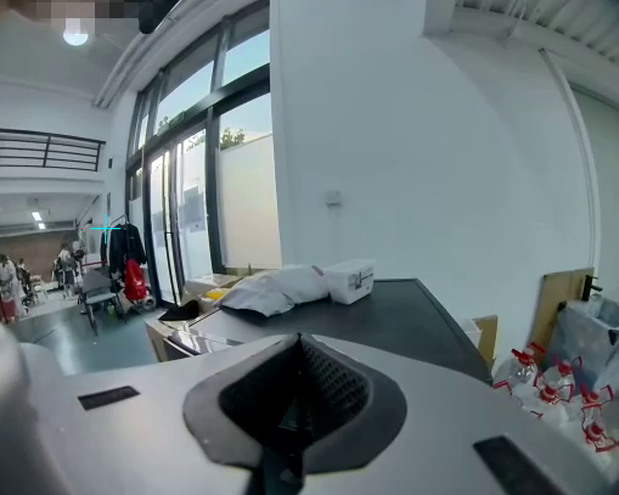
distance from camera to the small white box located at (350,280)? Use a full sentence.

Along the camera's viewing axis, the small white box located at (350,280) is 44 cm out.

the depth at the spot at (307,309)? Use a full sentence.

In camera coordinates, the spot at (307,309) has a depth of 45 cm.

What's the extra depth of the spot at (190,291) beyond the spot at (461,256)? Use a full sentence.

The depth of the spot at (190,291) minus the depth of the spot at (461,256) comes out to 47 cm.

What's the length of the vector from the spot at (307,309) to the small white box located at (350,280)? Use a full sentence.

The distance separating the spot at (307,309) and the small white box located at (350,280) is roughly 13 cm.

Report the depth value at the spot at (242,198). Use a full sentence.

Relative to the camera, the spot at (242,198) sits at a depth of 166 cm.

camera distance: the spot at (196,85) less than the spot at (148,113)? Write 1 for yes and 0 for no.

1

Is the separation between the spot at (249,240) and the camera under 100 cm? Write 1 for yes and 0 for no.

0

